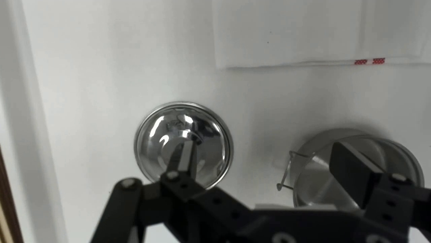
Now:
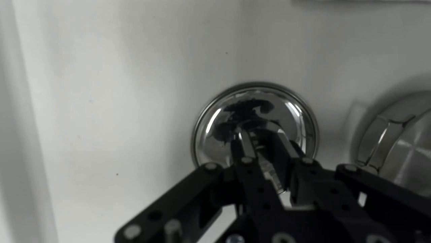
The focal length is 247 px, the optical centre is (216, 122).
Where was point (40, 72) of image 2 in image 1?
[56, 120]
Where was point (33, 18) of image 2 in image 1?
[51, 85]
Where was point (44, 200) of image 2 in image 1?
[61, 208]
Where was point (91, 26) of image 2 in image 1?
[88, 89]
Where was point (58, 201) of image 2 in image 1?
[70, 209]
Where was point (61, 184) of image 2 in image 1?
[72, 197]
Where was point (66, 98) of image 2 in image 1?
[74, 136]
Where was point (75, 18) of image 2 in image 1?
[78, 84]
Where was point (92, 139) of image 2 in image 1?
[92, 165]
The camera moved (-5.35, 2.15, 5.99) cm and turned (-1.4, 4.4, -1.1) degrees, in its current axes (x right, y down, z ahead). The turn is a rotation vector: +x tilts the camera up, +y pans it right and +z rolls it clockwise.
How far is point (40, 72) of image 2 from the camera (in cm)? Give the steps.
In image 1: (56, 120)
Lens distortion: small
With the camera's turn undone = (56, 120) rotated by (1.4, -4.4, 1.1) degrees = (28, 110)
Shift in y = 110 - 72 = 38 px
Pixels from centre = 110 - 122 = -12 px
Depth = (focal length · move down - pixels from centre · move ahead) / shift = (247 · 2.15 - (-12) · 5.99) / 38 = (531.05 - (-71.88)) / 38 = 602.93 / 38 = 15.9 cm
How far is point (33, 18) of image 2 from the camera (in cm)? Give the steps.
In image 1: (51, 85)
Lens distortion: small
With the camera's turn undone = (51, 85) rotated by (1.4, -4.4, 1.1) degrees = (22, 73)
Shift in y = 73 - 18 = 55 px
Pixels from centre = 73 - 122 = -49 px
Depth = (focal length · move down - pixels from centre · move ahead) / shift = (247 · 2.15 - (-49) · 5.99) / 55 = (531.05 - (-293.51)) / 55 = 824.56 / 55 = 15.0 cm
